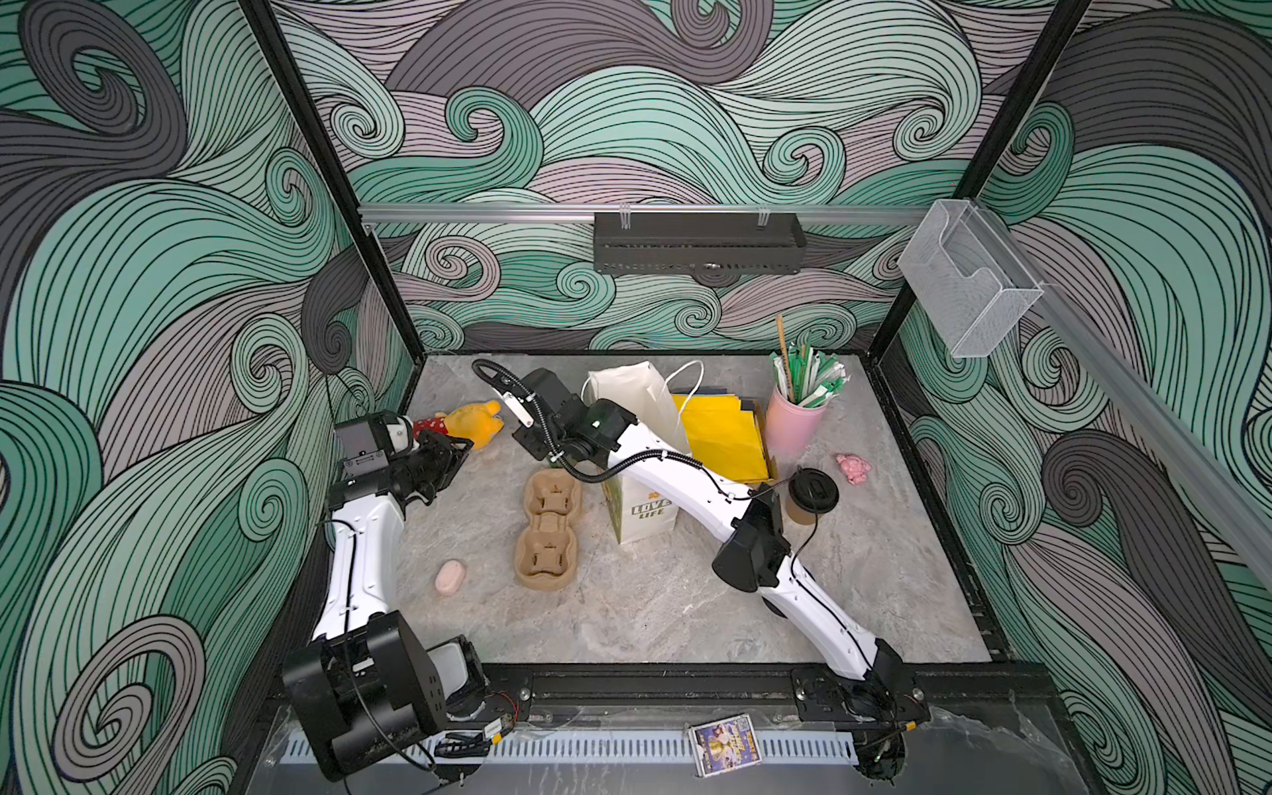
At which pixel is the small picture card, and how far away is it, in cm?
(728, 743), 69.3 cm
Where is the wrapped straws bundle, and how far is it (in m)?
(807, 377), 0.963 m
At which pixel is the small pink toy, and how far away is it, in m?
(855, 469), 0.974 m
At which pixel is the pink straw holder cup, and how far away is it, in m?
(792, 428), 1.016 m
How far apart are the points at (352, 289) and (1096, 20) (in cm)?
131.9
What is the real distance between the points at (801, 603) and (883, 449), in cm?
56.2
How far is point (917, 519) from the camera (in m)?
0.950
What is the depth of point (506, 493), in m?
0.980
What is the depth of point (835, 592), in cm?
85.2
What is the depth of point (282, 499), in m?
0.796
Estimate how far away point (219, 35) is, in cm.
67.0
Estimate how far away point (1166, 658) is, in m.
0.607
